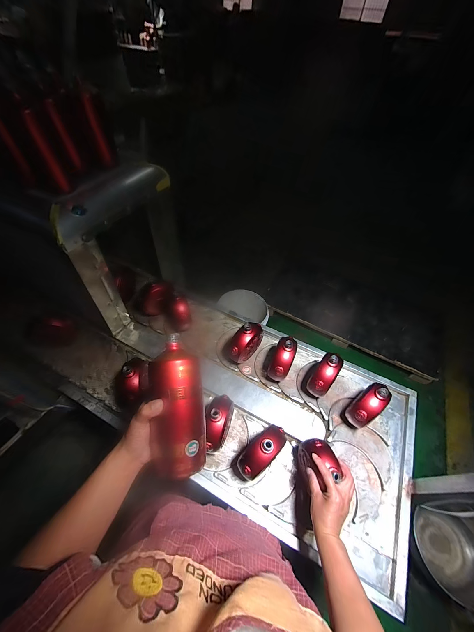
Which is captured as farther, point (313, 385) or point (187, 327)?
point (187, 327)

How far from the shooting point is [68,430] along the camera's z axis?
1.23 metres

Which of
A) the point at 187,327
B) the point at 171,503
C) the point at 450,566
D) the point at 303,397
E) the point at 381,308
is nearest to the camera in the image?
the point at 171,503

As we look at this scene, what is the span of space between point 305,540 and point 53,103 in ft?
3.83

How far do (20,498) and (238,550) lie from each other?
132.7 centimetres

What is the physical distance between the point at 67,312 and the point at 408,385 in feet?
5.93

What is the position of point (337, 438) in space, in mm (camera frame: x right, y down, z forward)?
(290, 352, 711)

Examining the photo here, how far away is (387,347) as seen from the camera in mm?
1601

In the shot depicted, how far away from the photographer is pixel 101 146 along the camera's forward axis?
0.67 meters

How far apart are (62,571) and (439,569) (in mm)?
1492

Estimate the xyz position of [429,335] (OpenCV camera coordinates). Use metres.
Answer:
(1.222, 0.124, 1.565)

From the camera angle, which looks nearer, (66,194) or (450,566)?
(66,194)

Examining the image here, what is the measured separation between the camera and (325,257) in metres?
1.77

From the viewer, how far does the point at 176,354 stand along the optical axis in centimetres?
39.3

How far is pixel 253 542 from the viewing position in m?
0.41

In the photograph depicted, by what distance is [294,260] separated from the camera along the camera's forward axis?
1.83 meters

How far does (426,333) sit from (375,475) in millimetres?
1274

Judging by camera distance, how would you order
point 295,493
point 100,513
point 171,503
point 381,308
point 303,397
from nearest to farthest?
point 100,513
point 171,503
point 295,493
point 303,397
point 381,308

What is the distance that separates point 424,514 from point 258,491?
101.2 centimetres

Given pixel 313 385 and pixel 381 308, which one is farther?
pixel 381 308

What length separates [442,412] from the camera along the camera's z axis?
1.42m

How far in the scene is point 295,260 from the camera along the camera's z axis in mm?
1826

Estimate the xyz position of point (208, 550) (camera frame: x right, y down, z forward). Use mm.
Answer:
(-36, 288, 303)
